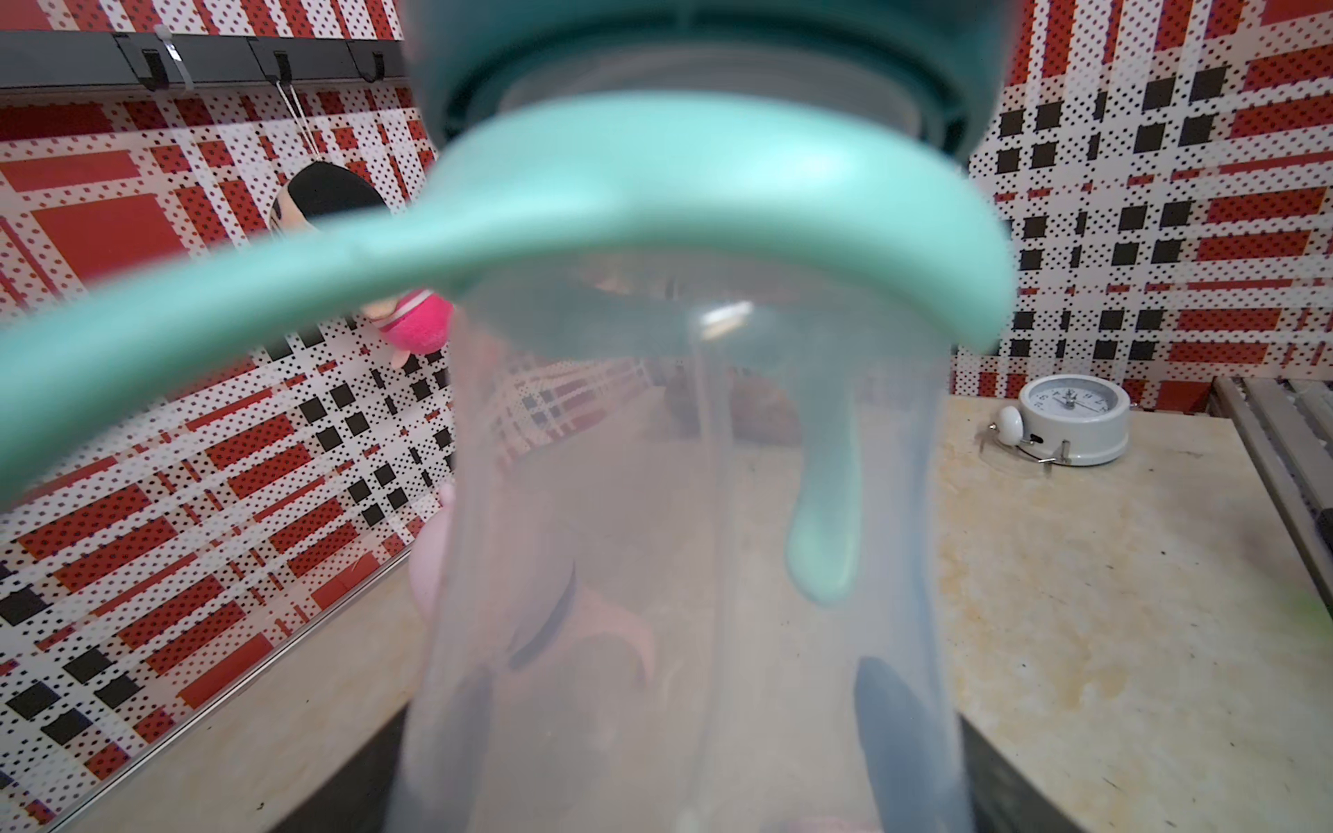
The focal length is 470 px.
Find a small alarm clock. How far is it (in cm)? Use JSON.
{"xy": [1066, 426], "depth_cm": 41.0}
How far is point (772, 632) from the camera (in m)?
0.070
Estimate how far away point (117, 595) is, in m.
0.394
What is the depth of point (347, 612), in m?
0.468
